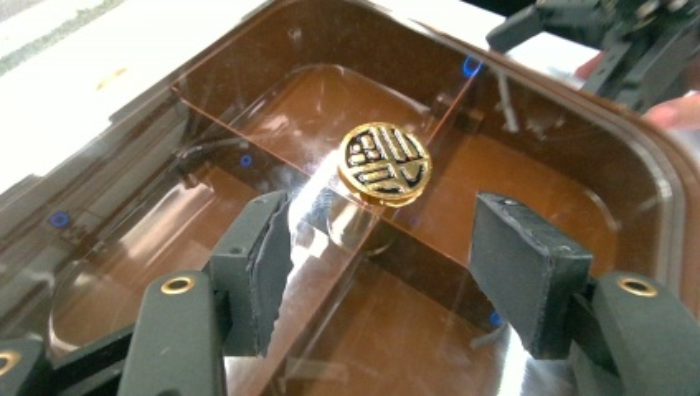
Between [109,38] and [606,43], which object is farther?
[109,38]

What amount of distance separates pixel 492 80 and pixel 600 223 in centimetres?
11.1

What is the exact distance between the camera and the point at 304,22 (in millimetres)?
242

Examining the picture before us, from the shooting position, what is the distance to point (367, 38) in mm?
244

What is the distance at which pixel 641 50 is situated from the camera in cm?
20.6

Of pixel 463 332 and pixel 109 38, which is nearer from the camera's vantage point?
pixel 463 332

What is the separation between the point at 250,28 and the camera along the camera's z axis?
0.690 ft

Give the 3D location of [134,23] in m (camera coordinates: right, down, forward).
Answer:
(-0.187, -0.152, 0.309)

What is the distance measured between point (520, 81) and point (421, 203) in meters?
0.092

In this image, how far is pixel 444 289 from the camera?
187mm

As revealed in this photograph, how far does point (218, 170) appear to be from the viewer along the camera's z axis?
0.223m

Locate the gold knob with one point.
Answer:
(383,164)

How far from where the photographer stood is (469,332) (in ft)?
0.627

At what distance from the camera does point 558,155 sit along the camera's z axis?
229 mm

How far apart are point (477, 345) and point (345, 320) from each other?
2.80 inches

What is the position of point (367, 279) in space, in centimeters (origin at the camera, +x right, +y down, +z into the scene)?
(1.0, 4.5, 20.0)

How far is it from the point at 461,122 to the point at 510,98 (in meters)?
0.037
